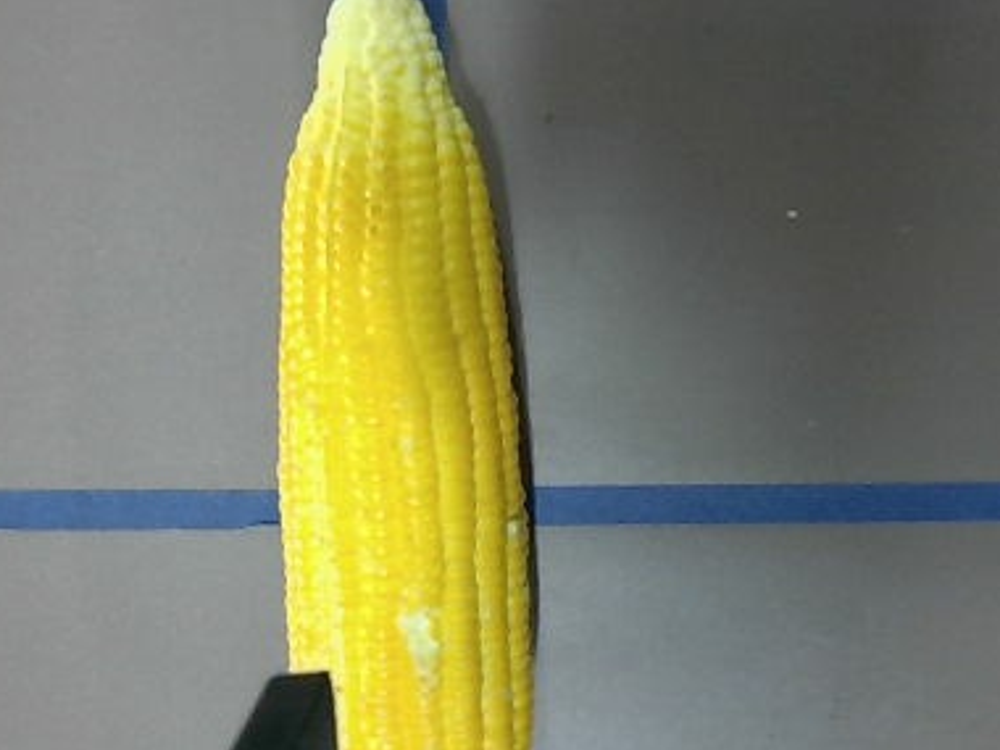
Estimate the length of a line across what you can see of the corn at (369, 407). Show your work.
Actual size ≈ 4.6 cm
Opposite edges: (283, 413), (514, 399)
Size in pixels = sqrt((514 - 283)^2 + (413 - 399)^2) = 231 px
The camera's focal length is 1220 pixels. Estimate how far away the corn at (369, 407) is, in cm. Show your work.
Distance from the camera = focal length * actual size / size in pixels = 1220 * 4.6 / 231 = 24.3 cm
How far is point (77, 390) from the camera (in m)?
0.283
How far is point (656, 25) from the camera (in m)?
0.270
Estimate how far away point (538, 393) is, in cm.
28.6
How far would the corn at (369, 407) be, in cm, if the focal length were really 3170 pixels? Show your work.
Distance from the camera = focal length * actual size / size in pixels = 3170 * 4.6 / 231 = 63.1 cm
